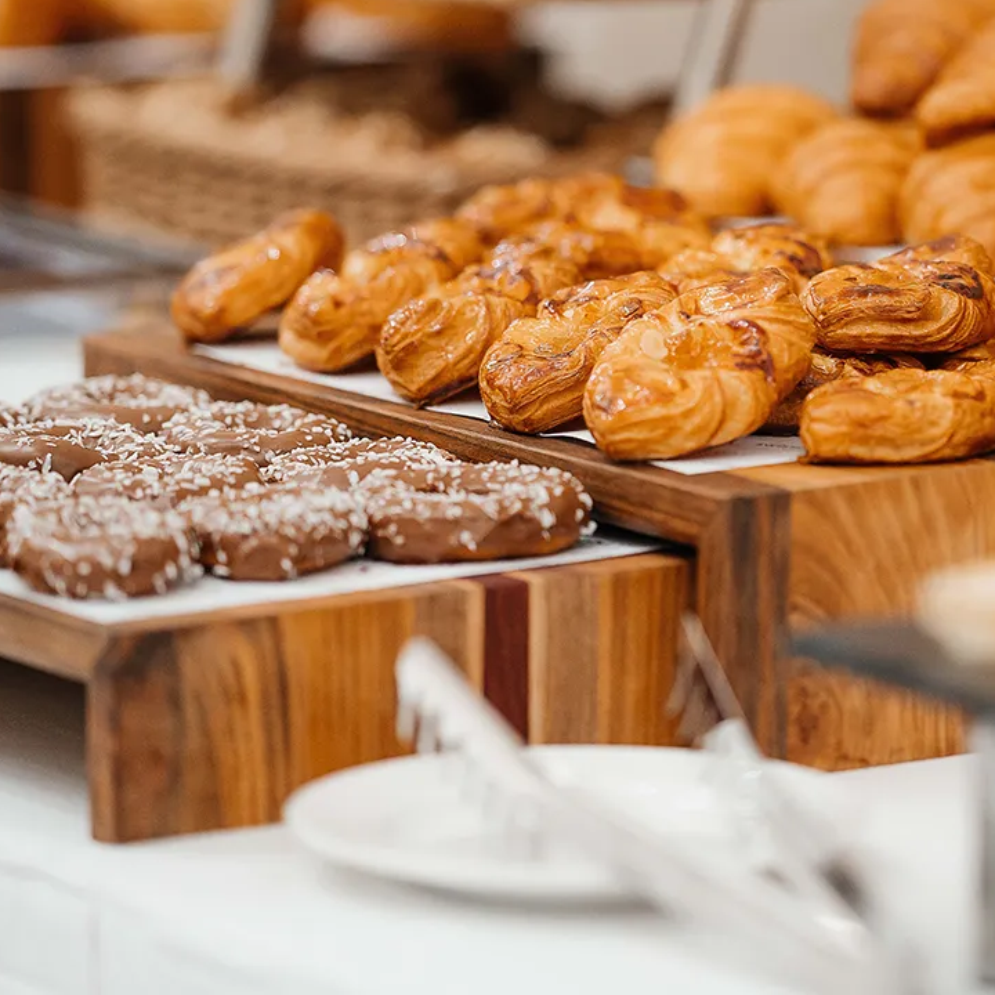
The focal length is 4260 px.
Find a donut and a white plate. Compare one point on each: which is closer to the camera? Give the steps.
Donut: at (474, 514), depth ≈ 154.7 cm
White plate: at (480, 858), depth ≈ 139.9 cm
Depths: 139.9 < 154.7
Closer: white plate
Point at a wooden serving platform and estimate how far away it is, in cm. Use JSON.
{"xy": [858, 528], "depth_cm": 156.3}
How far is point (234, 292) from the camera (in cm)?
183.6
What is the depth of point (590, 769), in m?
1.467
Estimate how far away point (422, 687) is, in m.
1.402
